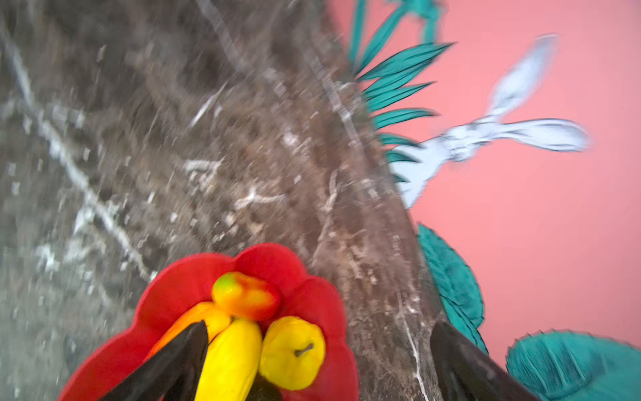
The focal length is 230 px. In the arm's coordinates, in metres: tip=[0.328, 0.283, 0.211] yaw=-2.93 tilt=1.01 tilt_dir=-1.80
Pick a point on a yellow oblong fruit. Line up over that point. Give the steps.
Yellow oblong fruit: at (232, 358)
Spot straight below the gripper: (230, 322)
Gap right in the picture: about 0.003 m
Gap up in the picture: about -0.023 m
Picture right, in the arm's axes = (cos(yaw), sin(yaw)) = (cos(-2.93), sin(-2.93)) = (-0.978, -0.210)
Picture up, in the arm's axes = (-sin(yaw), cos(yaw)) = (0.210, -0.978)
Move = gap right * picture right + gap up * picture up = 0.003 * (-0.978, -0.210) + (-0.023) * (0.210, -0.978) = (-0.008, 0.022) m
New position = tip + move = (0.328, 0.283) + (-0.008, 0.022) = (0.320, 0.305) m
Distance to move = sqrt((-0.008)^2 + 0.022^2) = 0.023 m
Lined up already (within 0.02 m)? 0.023 >= 0.02, so no
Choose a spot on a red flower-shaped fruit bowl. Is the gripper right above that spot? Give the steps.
Red flower-shaped fruit bowl: at (181, 287)
Spot straight below the gripper: (230, 322)
Gap right in the picture: about -0.040 m
Gap up in the picture: about 0.027 m
Picture right, in the arm's axes = (cos(yaw), sin(yaw)) = (cos(-2.93), sin(-2.93)) = (-0.978, -0.210)
Picture up, in the arm's axes = (-sin(yaw), cos(yaw)) = (0.210, -0.978)
Move = gap right * picture right + gap up * picture up = -0.040 * (-0.978, -0.210) + 0.027 * (0.210, -0.978) = (0.045, -0.018) m
New position = tip + move = (0.328, 0.283) + (0.045, -0.018) = (0.373, 0.265) m
Distance to move = sqrt(0.045^2 + (-0.018)^2) = 0.048 m
Lined up (within 0.02 m)? 0.048 >= 0.02, so no
